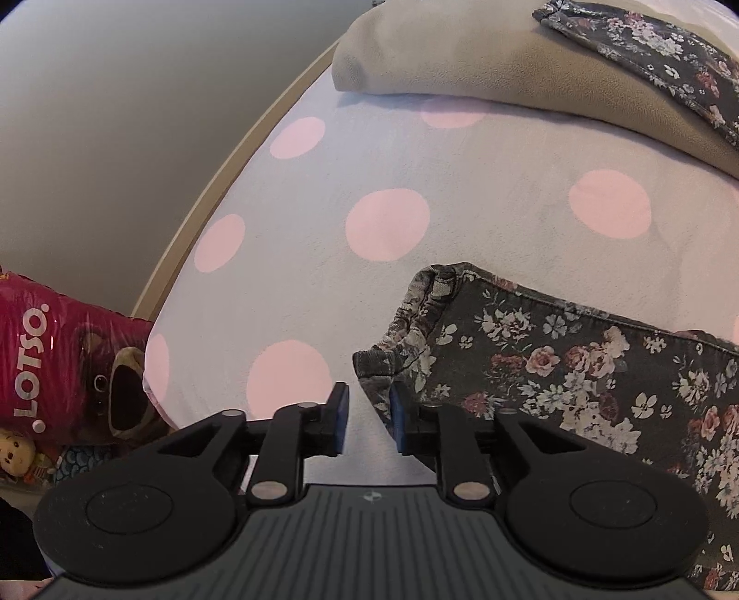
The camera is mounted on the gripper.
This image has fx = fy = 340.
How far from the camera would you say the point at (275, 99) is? 1210 mm
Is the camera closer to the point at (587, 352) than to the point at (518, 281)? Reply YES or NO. YES
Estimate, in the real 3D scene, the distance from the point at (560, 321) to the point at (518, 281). 46 mm
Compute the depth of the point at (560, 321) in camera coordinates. 184 mm
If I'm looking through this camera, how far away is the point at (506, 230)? 234 mm
